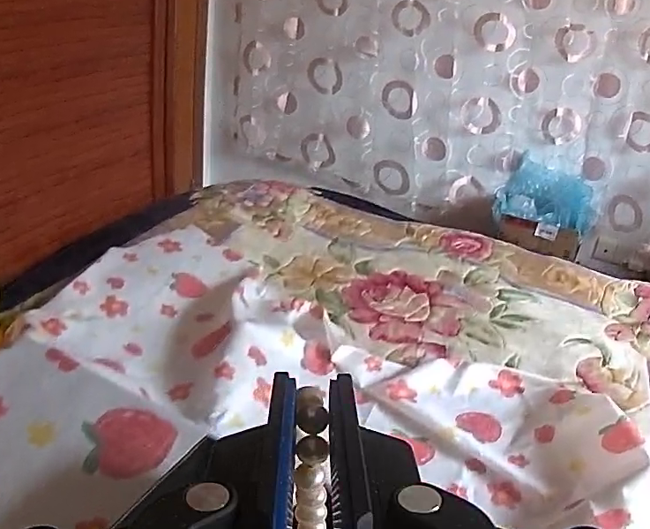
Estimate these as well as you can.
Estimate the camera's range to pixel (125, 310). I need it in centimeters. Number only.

92.9

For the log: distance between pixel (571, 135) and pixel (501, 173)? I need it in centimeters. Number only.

31.4

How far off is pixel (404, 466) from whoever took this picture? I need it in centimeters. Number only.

9.2

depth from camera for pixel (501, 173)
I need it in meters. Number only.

2.002

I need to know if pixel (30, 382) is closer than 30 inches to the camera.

Yes.

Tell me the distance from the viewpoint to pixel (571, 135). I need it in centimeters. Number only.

184.4

